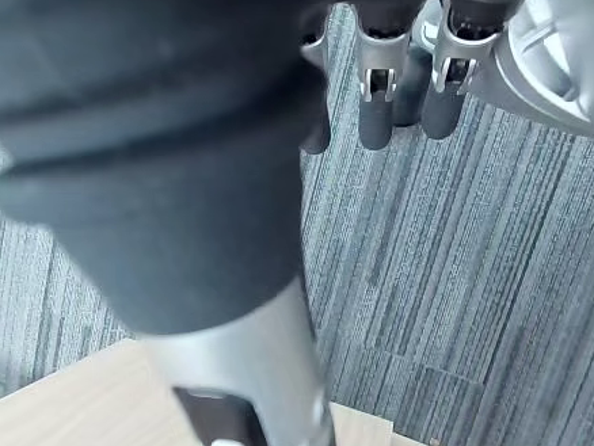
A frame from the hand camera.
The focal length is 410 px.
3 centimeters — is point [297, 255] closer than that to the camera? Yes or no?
No.

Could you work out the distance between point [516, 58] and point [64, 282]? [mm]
766 millimeters.

